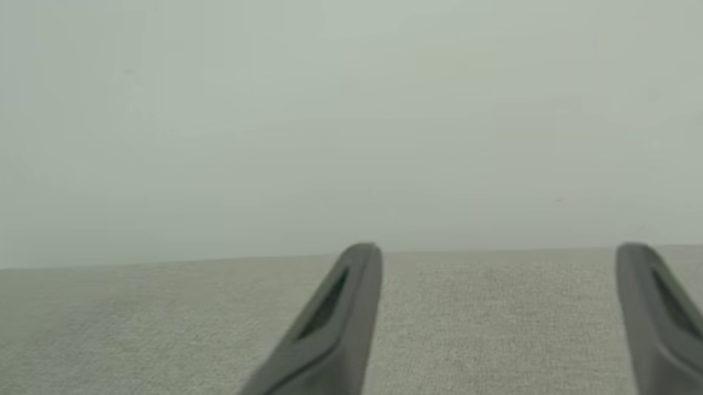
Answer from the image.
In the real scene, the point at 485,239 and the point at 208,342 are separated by 37.1 cm, point to point.
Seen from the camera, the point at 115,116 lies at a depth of 79.5 cm.
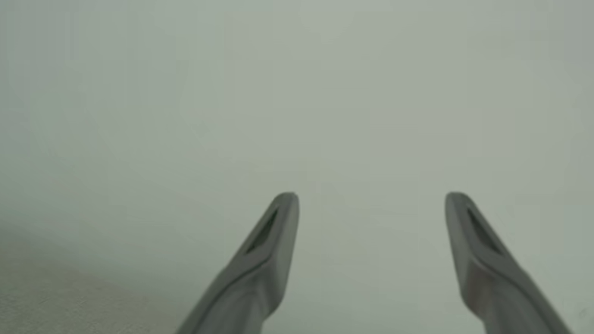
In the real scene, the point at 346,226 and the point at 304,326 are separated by 18.8 cm, point to point.
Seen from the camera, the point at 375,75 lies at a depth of 53.1 cm.
